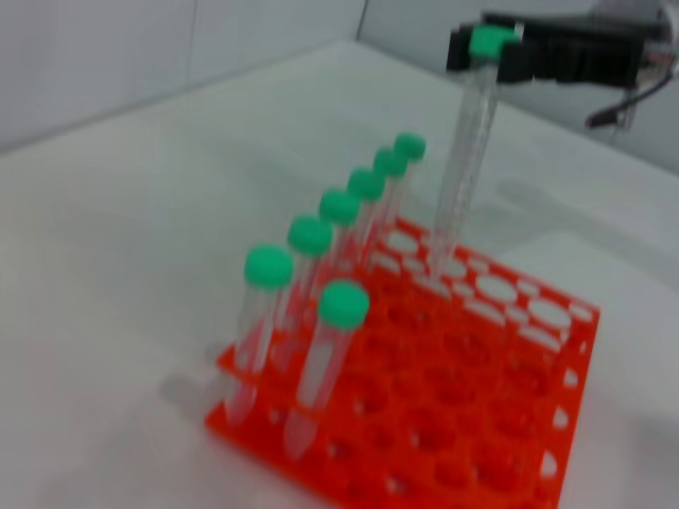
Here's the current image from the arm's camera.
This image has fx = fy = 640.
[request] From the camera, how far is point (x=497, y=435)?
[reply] By my estimate, point (x=497, y=435) is 31.3 centimeters from the camera.
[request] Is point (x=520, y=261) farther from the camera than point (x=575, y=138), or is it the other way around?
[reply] Of point (x=520, y=261) and point (x=575, y=138), the camera is farther from point (x=575, y=138).
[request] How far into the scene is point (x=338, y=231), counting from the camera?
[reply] Seen from the camera, point (x=338, y=231) lies at a depth of 32.9 centimeters.
